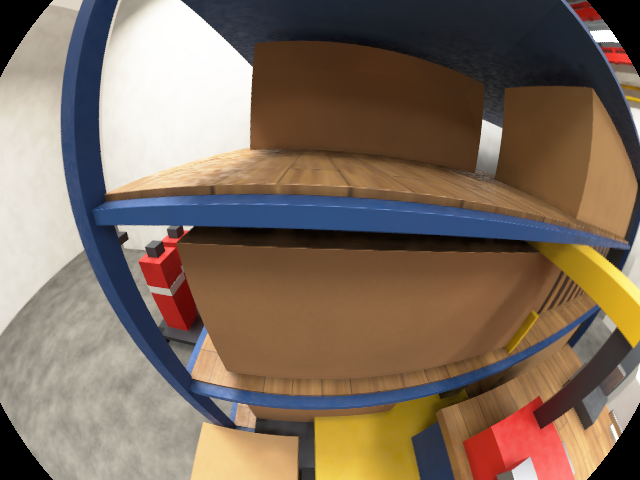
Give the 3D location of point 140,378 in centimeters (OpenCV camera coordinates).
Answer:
(-167.3, 129.1, 121.8)

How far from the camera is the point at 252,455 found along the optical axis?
0.74 meters

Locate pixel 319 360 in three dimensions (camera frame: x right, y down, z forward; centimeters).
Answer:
(-0.2, 43.5, 69.8)

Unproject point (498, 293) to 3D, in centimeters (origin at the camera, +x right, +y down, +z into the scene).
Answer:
(66.5, 19.9, 59.6)

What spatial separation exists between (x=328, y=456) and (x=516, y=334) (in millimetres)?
1263

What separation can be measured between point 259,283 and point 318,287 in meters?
0.15

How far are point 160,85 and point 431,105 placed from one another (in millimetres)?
3459

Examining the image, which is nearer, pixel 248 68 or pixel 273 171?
pixel 273 171

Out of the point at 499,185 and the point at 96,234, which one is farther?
the point at 499,185

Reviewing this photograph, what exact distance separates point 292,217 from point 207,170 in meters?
0.34

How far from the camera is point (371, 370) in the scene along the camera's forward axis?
0.75m

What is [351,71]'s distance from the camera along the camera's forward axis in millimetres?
876

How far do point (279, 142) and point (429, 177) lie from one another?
0.79 metres

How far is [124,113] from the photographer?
2.04 meters

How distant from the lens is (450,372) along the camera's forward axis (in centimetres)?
76.5

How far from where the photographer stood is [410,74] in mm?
868

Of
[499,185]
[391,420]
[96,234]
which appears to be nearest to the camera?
[96,234]

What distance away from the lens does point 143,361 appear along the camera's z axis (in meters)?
1.39

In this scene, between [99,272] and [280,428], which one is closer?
[99,272]

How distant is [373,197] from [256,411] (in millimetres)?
1404

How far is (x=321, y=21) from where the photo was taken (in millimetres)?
688

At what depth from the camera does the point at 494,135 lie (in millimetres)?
2389

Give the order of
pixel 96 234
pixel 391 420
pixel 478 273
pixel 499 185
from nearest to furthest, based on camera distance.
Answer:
pixel 96 234
pixel 478 273
pixel 499 185
pixel 391 420
